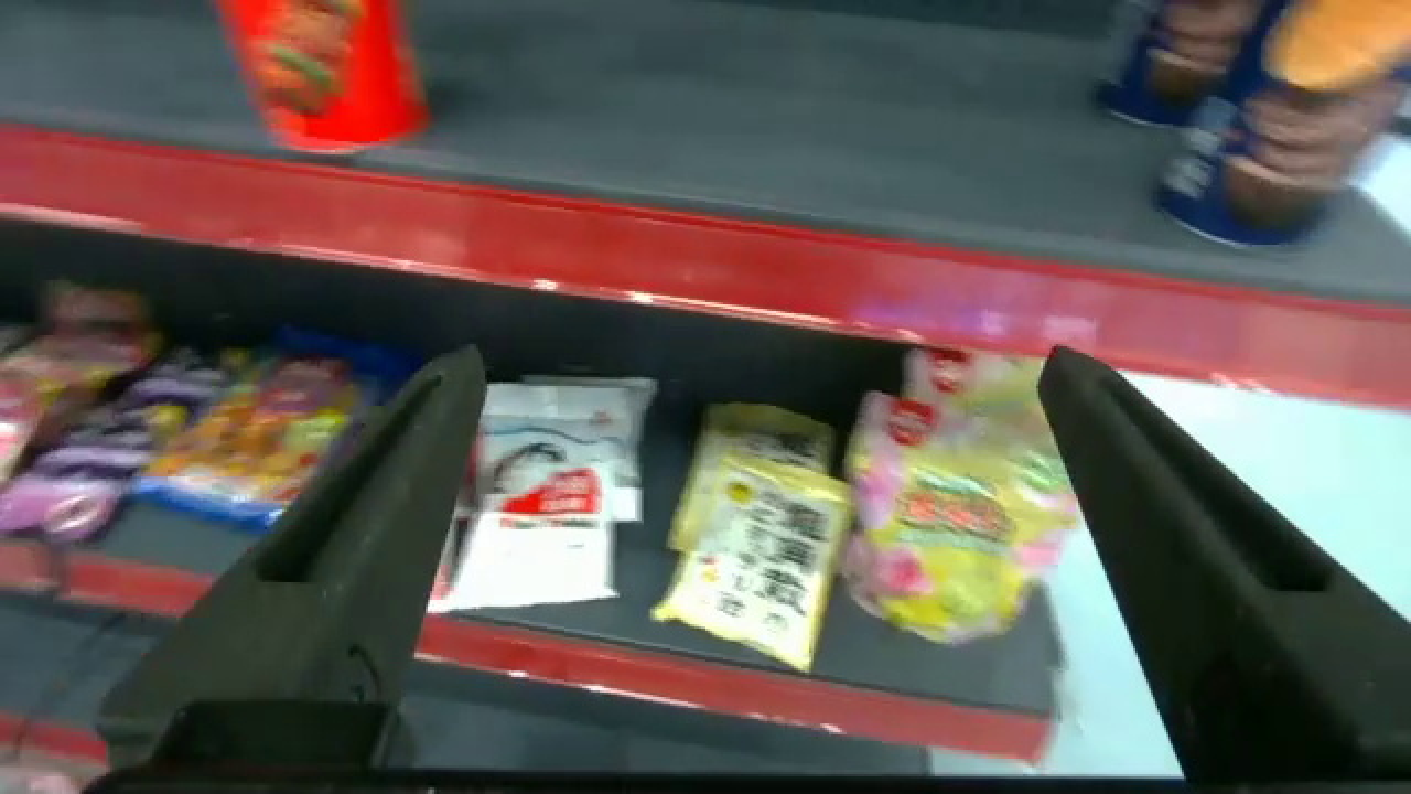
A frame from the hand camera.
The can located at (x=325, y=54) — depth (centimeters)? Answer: 29.1
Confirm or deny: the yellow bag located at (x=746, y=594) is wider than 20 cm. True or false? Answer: False.
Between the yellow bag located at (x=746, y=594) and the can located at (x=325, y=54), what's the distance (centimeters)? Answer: 49.4
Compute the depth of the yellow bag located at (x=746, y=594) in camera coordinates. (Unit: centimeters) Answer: 62.9
